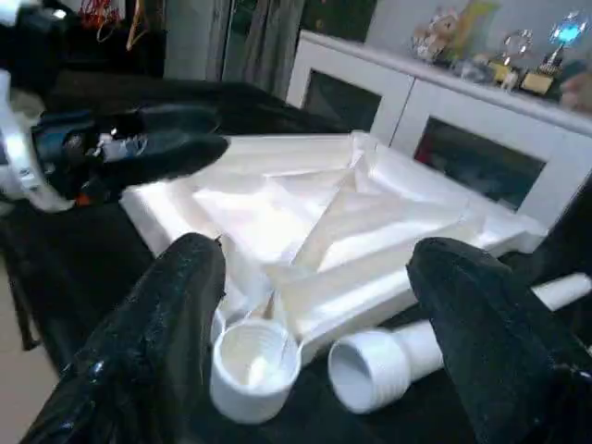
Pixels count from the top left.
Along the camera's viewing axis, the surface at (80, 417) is 4.9 cm out.
